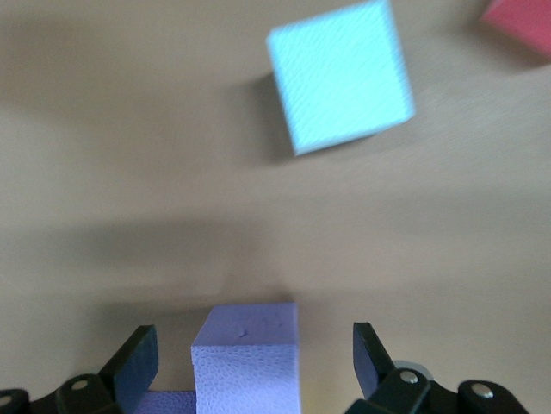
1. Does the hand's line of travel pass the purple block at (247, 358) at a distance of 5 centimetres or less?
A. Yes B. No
A.
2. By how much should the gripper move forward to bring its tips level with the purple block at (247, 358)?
0.6 inches
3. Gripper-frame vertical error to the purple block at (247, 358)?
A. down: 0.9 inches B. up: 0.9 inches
A.
